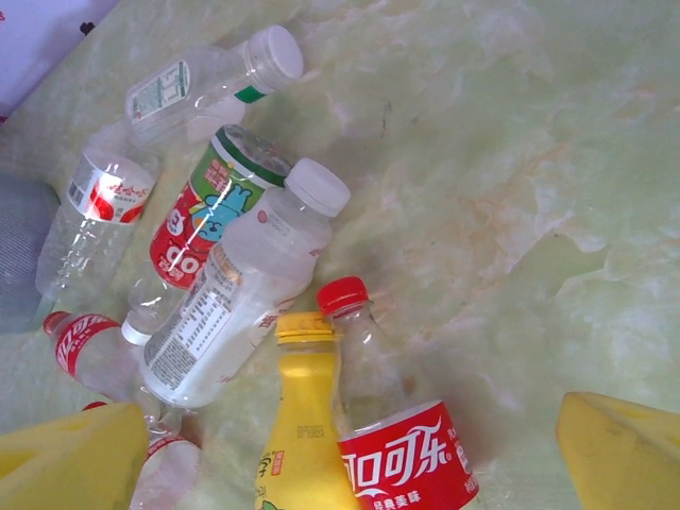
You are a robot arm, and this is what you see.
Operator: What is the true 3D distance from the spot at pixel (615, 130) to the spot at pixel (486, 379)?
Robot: ~14.8 centimetres
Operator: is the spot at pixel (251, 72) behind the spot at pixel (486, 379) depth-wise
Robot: Yes
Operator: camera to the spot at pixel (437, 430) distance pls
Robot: Depth: 20.3 centimetres.
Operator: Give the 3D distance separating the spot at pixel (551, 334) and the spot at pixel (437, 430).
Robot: The distance is about 7.9 centimetres.
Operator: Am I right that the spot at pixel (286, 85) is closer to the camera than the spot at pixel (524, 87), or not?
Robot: No
